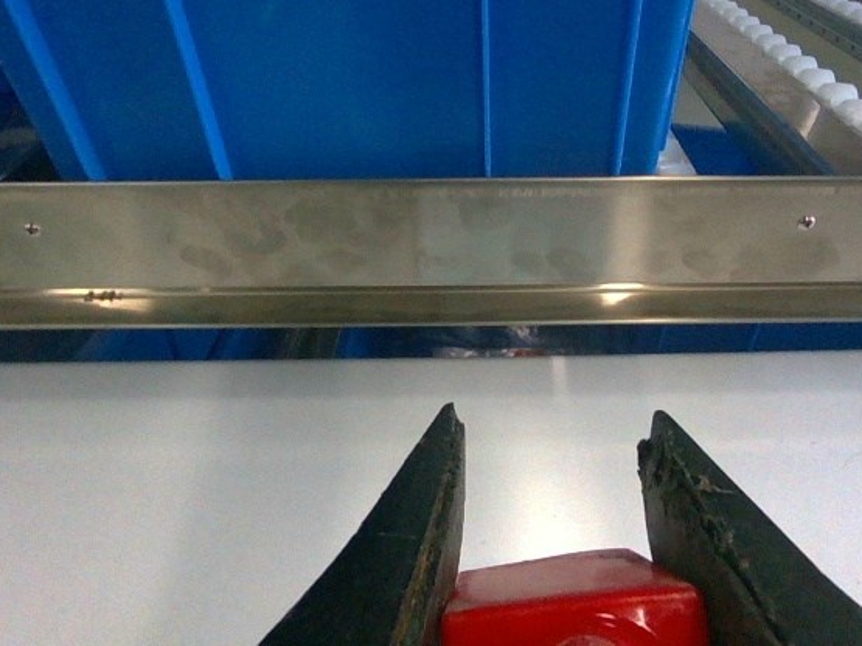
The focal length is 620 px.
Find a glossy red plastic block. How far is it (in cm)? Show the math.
Pixel: (600, 598)
Opposite edges: (452, 597), (699, 597)
Apparent span = 699 − 452 = 247 px
Physical span ≈ 3.0 cm
Distance = focal length × physical span / apparent span = 620 × 3.0 / 247 = 7.5 cm
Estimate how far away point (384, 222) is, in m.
0.318
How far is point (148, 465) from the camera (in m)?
0.392
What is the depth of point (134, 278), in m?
0.340
